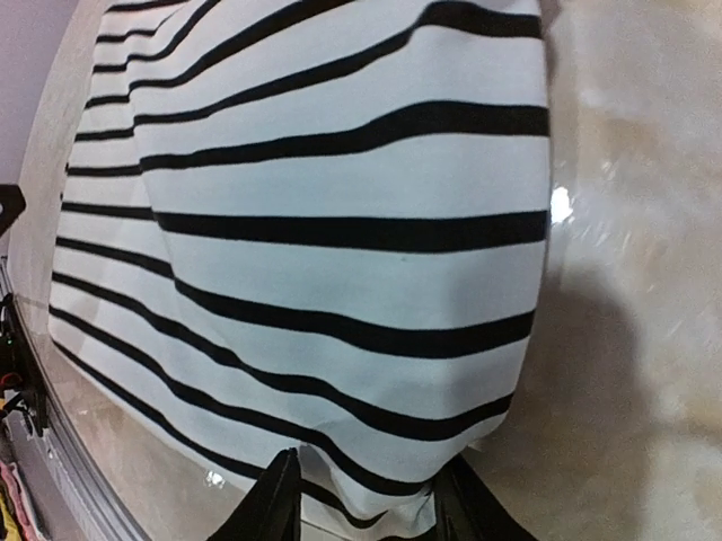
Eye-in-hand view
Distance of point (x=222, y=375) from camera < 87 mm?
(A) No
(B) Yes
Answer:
A
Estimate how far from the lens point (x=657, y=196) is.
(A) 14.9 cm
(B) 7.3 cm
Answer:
B
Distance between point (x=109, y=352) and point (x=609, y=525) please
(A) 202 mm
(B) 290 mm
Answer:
A
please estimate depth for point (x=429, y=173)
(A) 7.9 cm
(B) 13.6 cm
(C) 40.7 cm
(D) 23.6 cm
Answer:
A
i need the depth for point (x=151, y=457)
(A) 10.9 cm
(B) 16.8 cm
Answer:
B
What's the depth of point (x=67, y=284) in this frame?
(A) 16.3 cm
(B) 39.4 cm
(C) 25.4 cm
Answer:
A
